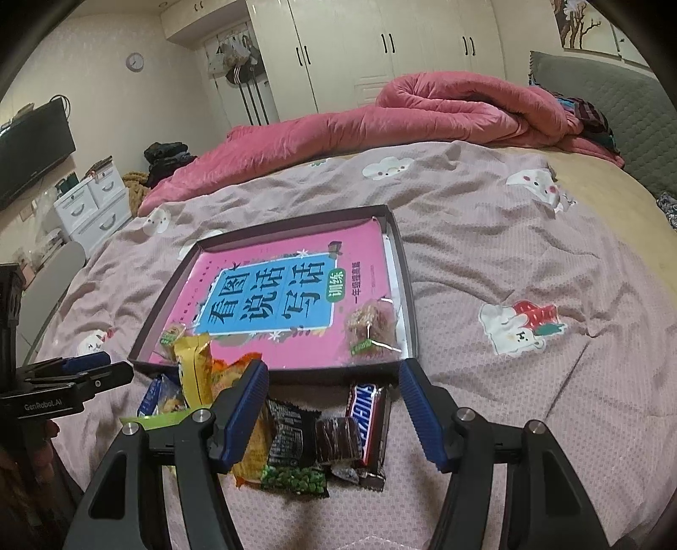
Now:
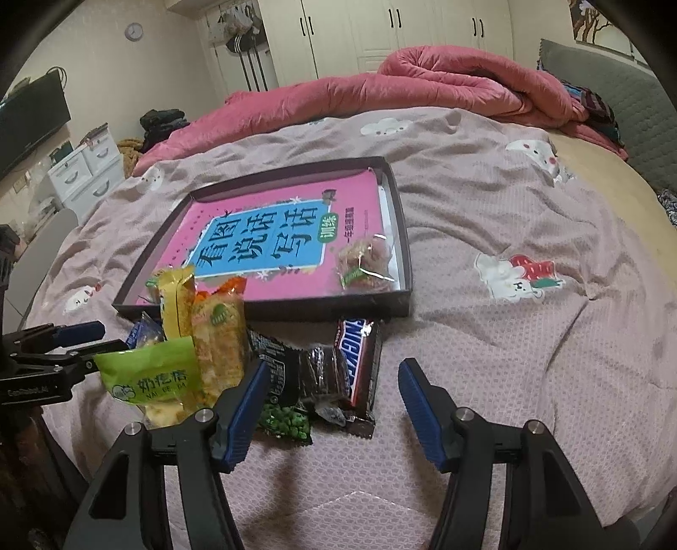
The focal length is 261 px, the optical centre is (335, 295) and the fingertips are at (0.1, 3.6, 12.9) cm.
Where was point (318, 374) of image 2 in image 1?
[333, 442]
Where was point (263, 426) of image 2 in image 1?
[285, 485]
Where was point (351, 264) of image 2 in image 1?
[360, 335]
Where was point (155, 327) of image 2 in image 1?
[173, 388]
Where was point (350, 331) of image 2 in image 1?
[360, 396]
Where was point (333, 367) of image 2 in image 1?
[347, 434]
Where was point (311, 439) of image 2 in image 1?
[327, 493]
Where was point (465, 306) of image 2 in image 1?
[469, 367]
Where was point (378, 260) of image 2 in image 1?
[385, 326]
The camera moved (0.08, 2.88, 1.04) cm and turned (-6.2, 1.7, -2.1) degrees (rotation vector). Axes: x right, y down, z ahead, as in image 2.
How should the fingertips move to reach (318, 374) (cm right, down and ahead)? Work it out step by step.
In image 1: (333, 442)
Lens distortion: too large to triangulate
Estimated depth ≈ 13.2 cm
Right of the camera = (x - centre x) · depth / focal length = (318 - 335) · 13.2 / 261 = -0.9 cm
Down from the camera = (y - centre y) · depth / focal length = (374 - 295) · 13.2 / 261 = 4.0 cm
Offset = (right, down, depth) - fingertips = (-0.9, 4.0, 13.2) - (0.1, 3.6, 12.9) = (-1.0, 0.4, 0.3) cm
Between the fingers? yes
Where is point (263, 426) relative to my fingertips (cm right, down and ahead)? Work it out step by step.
In image 1: (285, 485)
Lens distortion: too large to triangulate
Estimated depth ≈ 12.8 cm
Right of the camera ≈ -4.0 cm
Down from the camera ≈ 7.3 cm
Offset = (right, down, depth) - fingertips = (-4.0, 7.3, 12.8) - (0.1, 3.6, 12.9) = (-4.1, 3.7, -0.1) cm
Between the fingers? no
